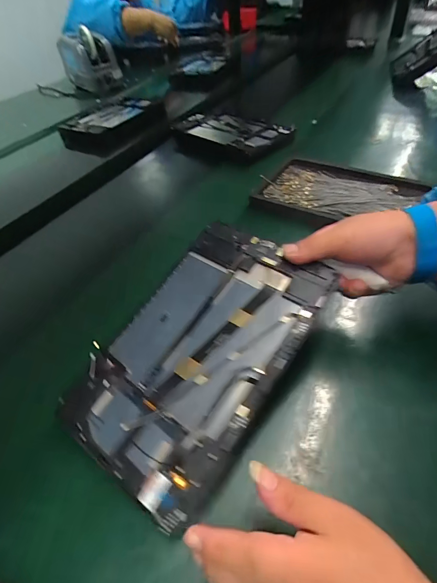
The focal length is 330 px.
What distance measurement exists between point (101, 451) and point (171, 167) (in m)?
0.577

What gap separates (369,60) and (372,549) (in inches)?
48.37

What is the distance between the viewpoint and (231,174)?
673 mm

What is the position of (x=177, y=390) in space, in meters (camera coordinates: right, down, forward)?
(-0.035, 0.083, 0.280)

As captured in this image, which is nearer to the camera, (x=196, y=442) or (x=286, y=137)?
(x=196, y=442)

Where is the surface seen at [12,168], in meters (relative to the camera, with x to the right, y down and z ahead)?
(-0.557, -0.333, 0.903)

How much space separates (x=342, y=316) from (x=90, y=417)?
277mm

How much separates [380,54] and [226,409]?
4.047 ft

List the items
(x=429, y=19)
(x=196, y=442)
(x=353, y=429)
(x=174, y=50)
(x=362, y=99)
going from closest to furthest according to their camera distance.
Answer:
(x=196, y=442)
(x=353, y=429)
(x=362, y=99)
(x=429, y=19)
(x=174, y=50)

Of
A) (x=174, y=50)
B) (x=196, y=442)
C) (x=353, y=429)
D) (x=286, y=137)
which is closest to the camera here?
(x=196, y=442)

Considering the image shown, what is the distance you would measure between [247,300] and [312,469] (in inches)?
5.83

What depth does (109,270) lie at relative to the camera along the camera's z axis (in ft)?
1.662

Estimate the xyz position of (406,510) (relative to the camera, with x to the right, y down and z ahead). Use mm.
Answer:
(137, 159, 243)

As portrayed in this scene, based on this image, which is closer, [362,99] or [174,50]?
[362,99]

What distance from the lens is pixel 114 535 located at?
240 millimetres

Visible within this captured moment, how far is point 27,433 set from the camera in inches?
13.54

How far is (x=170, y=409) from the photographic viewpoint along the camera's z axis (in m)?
0.273

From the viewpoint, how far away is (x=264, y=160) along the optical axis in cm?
66.3

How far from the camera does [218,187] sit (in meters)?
0.695

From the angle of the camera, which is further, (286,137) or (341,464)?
(286,137)

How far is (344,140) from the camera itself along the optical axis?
0.971m

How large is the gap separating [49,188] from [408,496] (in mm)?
1075

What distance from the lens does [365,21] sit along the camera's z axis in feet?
4.600
